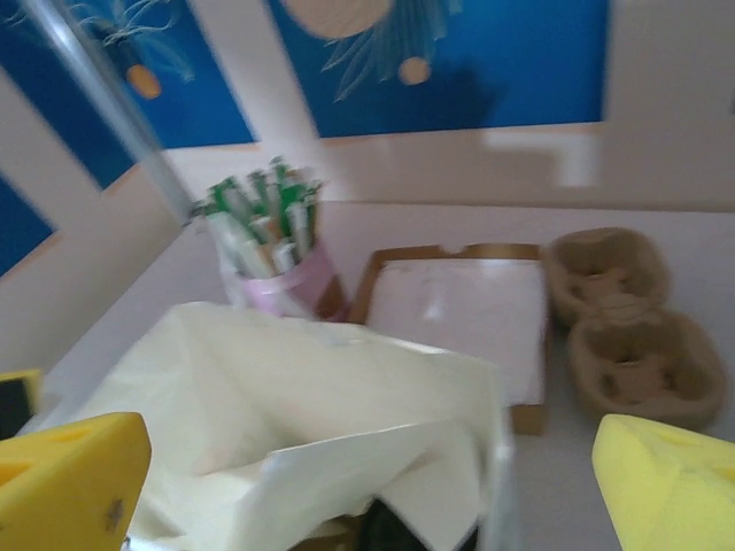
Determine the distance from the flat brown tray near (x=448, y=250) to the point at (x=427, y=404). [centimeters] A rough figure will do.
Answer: 34 cm
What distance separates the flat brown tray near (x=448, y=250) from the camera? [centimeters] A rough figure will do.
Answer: 58 cm
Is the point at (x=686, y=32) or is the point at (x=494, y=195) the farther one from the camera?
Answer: the point at (x=494, y=195)
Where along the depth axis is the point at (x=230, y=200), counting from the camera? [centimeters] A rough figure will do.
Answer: 46 cm
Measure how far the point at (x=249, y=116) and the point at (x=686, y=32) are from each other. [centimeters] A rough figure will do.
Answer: 60 cm
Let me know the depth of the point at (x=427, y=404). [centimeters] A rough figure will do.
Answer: 26 cm
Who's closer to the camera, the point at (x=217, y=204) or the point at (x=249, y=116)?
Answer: the point at (x=217, y=204)
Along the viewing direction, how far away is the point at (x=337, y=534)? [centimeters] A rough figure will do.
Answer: 29 cm
